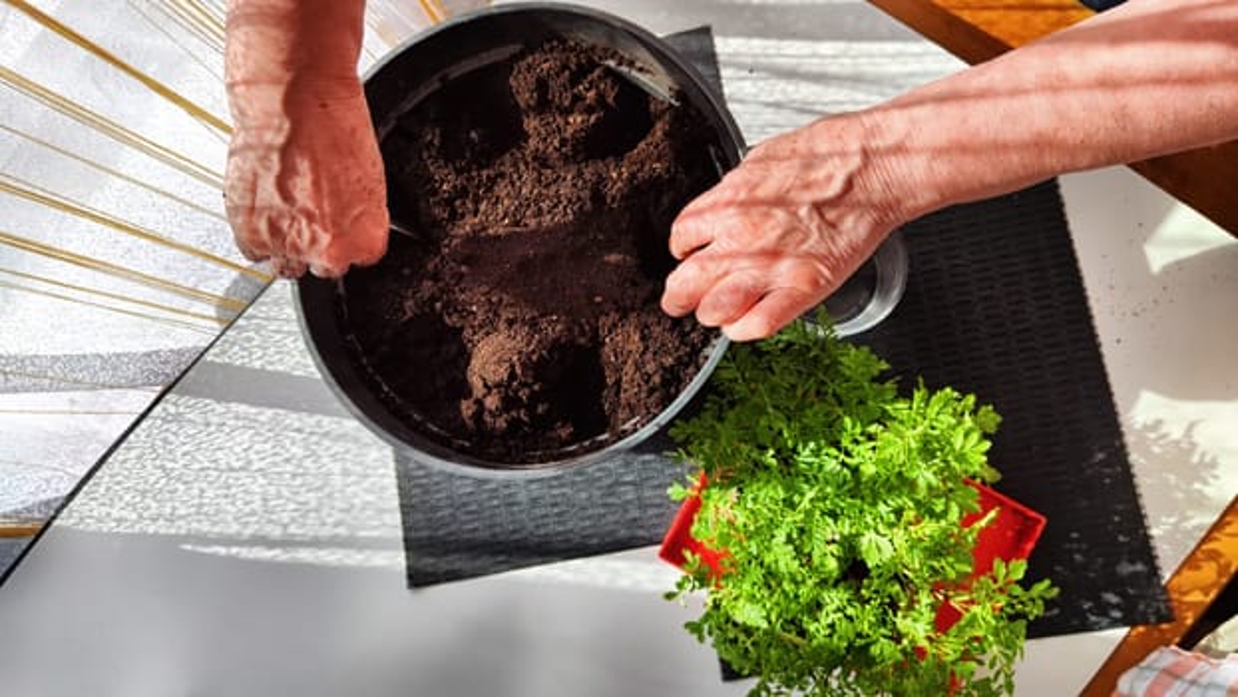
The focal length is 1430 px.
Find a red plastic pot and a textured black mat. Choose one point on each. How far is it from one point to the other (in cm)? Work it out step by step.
Red plastic pot: at (986, 552), depth ≈ 73.9 cm
Textured black mat: at (940, 335), depth ≈ 80.2 cm
Difference across the image ≈ 11.3 cm
Depth difference = 80.2 - 73.9 = 6.3 cm
Distance = √(difference across the image² + depth difference²) = √(11.3² + 6.3²) = 12.9 cm
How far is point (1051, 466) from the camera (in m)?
0.793
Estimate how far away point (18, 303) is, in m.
0.731
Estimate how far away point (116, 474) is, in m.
0.806
